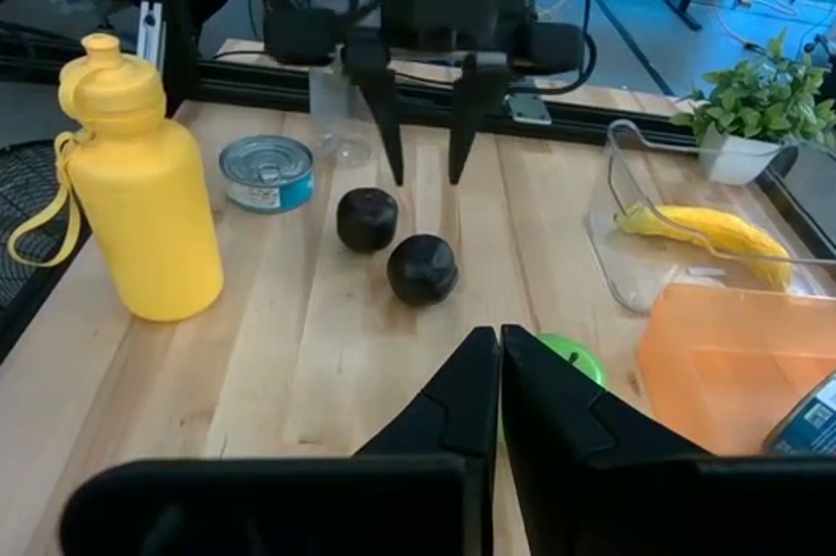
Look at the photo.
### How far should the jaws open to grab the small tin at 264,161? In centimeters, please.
7.7 cm

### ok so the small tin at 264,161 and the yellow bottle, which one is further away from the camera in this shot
the small tin

